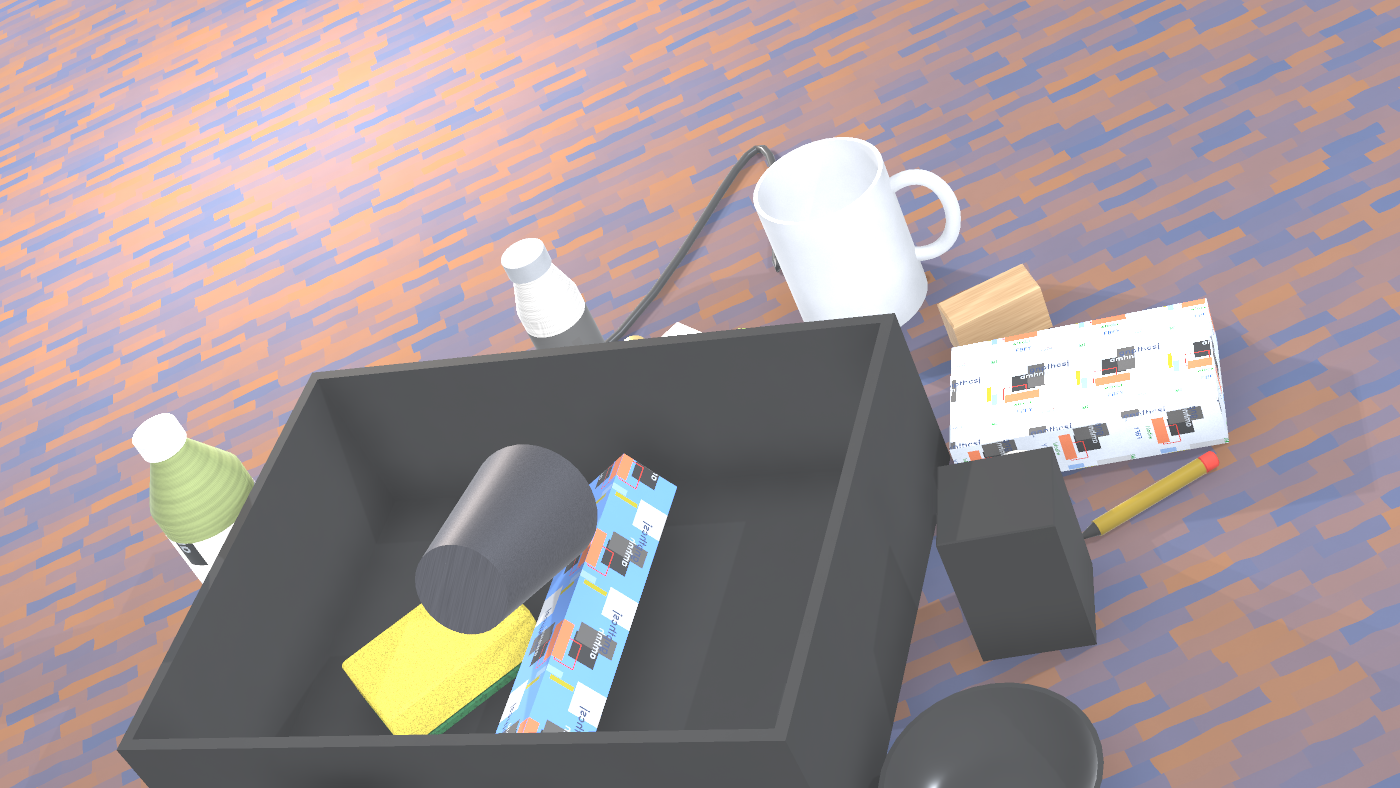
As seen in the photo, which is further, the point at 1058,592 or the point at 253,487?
the point at 253,487

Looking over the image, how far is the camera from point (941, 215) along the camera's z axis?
1.437 m

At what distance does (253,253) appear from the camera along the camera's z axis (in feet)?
5.658

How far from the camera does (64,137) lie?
200.7 centimetres

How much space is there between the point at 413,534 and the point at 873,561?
0.387m

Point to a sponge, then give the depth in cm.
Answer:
[436,670], 122.6 cm

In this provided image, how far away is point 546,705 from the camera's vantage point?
3.770ft

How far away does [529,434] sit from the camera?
4.364 ft

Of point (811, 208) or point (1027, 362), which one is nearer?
point (1027, 362)

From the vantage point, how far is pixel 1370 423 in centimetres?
116.3

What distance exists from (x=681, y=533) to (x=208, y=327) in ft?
1.817

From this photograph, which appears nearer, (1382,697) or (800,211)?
(1382,697)

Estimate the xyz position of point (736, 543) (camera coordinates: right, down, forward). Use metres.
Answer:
(0.022, 0.091, 1.267)

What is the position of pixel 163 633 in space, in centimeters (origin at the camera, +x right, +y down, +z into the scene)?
(-36.3, 16.2, 140.3)

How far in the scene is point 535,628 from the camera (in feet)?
4.021

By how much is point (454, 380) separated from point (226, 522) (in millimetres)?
166

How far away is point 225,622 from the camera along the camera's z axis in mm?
1234

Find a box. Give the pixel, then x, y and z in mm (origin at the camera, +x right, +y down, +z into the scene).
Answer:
[1092,389], at (229, -3, 1209)

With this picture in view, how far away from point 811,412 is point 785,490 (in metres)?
0.061
